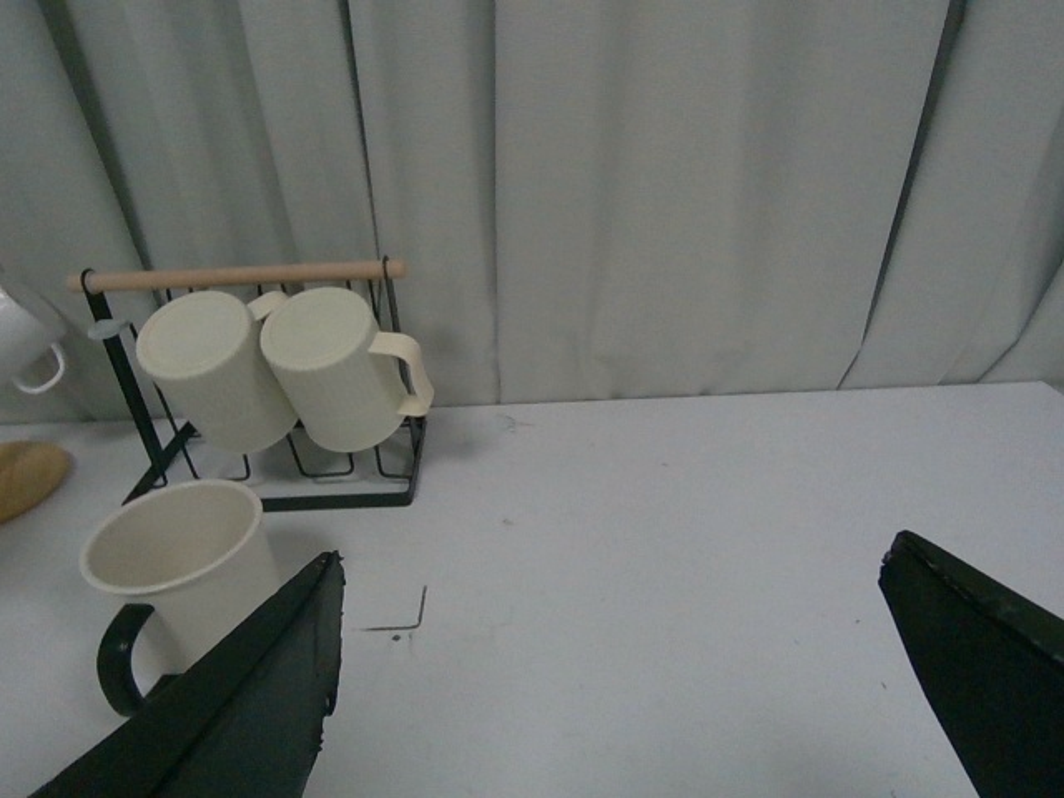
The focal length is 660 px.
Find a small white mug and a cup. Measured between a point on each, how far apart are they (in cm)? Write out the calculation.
Small white mug: at (197, 344), depth ≈ 42.9 cm
Cup: at (326, 349), depth ≈ 42.8 cm
Gap across the image ≈ 8.6 cm
Depth gap = 42.9 - 42.8 = 0.1 cm
Straight-line distance = √(gap across the image² + depth gap²) = √(8.6² + 0.1²) = 8.6 cm
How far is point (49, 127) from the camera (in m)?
0.476
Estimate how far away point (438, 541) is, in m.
0.493
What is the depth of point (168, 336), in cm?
43.4
